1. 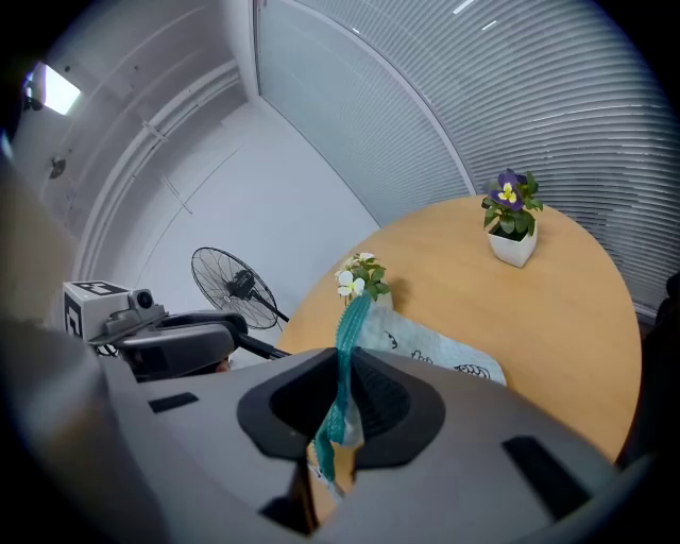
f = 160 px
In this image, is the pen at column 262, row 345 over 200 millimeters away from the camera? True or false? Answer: False.
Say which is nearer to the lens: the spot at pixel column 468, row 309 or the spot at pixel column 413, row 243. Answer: That's the spot at pixel column 468, row 309.
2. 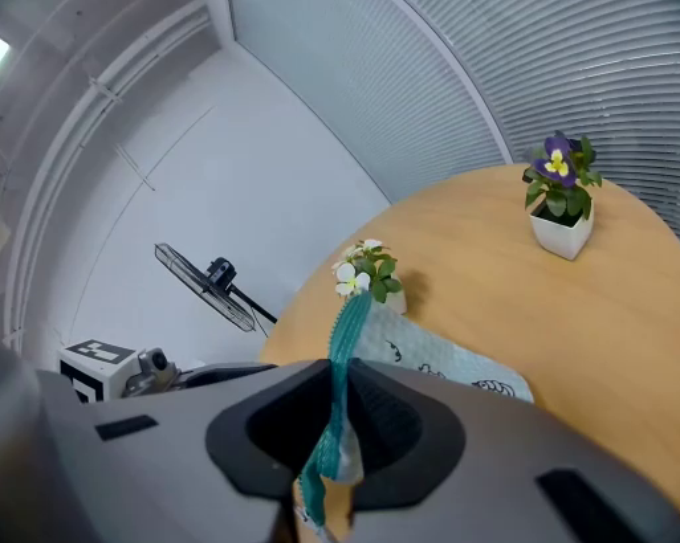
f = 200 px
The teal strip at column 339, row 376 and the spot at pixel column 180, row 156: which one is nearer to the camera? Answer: The teal strip at column 339, row 376 is closer to the camera.
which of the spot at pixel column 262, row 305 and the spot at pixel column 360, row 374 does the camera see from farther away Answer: The spot at pixel column 262, row 305 is further away.
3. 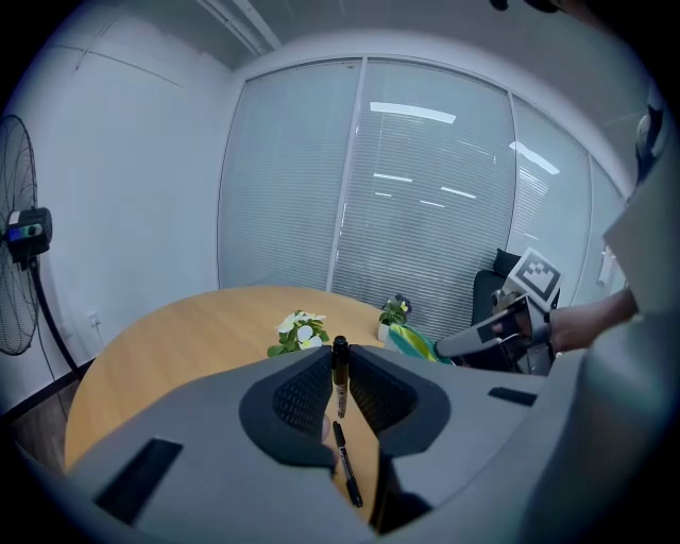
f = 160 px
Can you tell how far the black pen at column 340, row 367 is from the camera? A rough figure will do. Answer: Roughly 105 millimeters from the viewpoint.
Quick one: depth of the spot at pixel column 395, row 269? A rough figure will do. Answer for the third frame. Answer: Roughly 946 millimeters.
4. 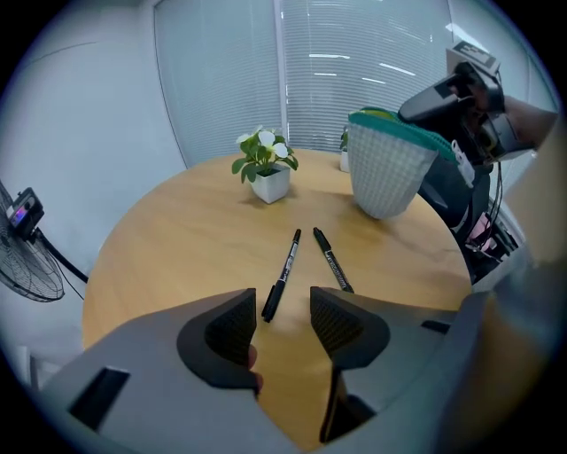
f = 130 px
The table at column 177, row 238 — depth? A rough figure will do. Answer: Maybe 224 millimeters.
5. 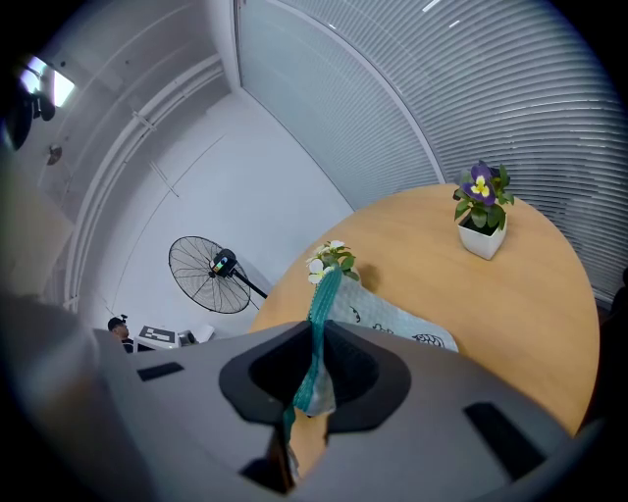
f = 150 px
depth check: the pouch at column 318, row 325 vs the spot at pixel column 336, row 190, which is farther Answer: The spot at pixel column 336, row 190 lies farther out.
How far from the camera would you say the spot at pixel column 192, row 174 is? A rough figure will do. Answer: Close to 1298 millimeters.
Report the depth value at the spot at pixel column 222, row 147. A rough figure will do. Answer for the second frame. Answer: Close to 1283 millimeters.
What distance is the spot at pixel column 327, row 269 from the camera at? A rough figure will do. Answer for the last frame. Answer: I'd say 293 millimeters.
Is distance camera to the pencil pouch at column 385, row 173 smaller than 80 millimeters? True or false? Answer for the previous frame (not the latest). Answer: False.
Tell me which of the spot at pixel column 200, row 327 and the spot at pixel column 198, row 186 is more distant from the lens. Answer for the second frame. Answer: The spot at pixel column 200, row 327 is farther.
